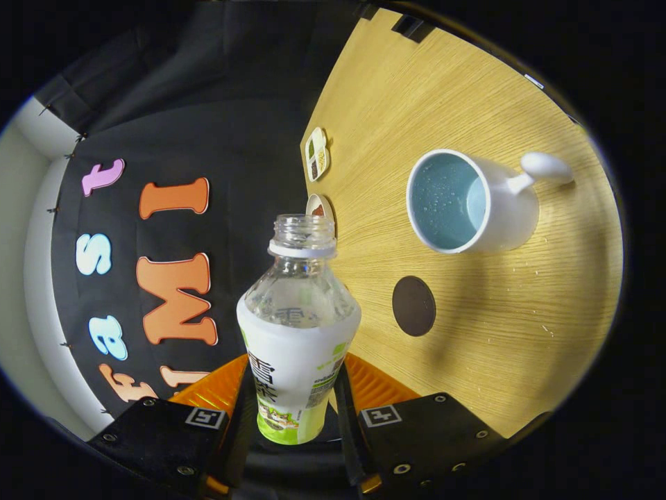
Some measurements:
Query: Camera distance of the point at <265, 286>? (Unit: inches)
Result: 3.8
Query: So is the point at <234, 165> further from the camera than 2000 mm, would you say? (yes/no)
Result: no
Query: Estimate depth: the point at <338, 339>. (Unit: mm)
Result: 89
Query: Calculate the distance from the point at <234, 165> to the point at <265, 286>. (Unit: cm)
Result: 88.1
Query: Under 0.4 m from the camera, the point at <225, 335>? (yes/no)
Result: no
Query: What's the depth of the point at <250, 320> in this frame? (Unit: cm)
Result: 8.6
